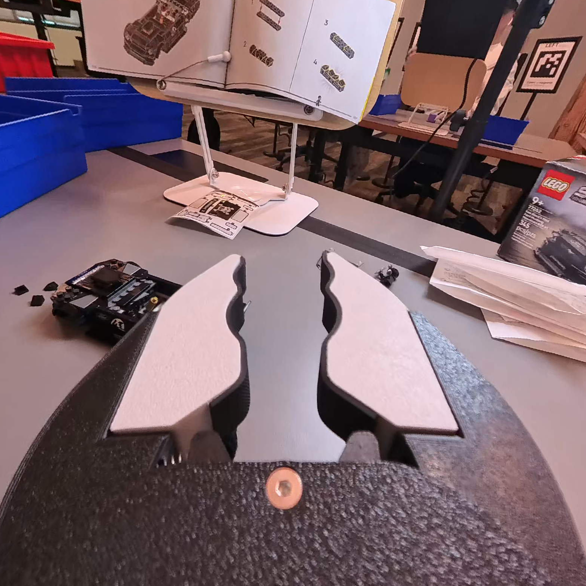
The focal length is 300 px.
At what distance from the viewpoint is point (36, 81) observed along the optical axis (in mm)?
606

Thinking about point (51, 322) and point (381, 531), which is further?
point (51, 322)

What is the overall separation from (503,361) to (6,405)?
1.312ft

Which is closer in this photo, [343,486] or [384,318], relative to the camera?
[343,486]

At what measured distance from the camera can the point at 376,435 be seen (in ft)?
0.218

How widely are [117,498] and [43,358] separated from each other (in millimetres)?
242

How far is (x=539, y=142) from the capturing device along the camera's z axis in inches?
61.00

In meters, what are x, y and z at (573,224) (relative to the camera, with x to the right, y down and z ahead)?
(0.336, -0.083, 0.366)

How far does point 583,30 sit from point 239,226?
5.244 metres

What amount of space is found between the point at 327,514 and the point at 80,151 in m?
0.619

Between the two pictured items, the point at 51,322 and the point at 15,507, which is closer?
the point at 15,507

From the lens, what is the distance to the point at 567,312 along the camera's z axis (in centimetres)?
28.5

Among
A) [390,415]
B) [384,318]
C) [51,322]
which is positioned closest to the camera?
[390,415]

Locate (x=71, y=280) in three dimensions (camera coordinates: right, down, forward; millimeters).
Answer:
(-192, -12, 256)

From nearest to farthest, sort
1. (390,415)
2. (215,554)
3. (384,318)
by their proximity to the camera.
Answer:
(215,554) < (390,415) < (384,318)

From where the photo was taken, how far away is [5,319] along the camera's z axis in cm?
25.0

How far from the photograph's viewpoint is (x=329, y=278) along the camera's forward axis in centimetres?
12.0

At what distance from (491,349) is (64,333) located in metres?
0.391

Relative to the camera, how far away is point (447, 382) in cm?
7.4

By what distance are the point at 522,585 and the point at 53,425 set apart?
0.083 metres

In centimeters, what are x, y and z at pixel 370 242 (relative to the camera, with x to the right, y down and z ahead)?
(11.4, -7.6, 44.6)

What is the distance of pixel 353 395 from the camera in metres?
0.070

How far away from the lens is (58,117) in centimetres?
41.2
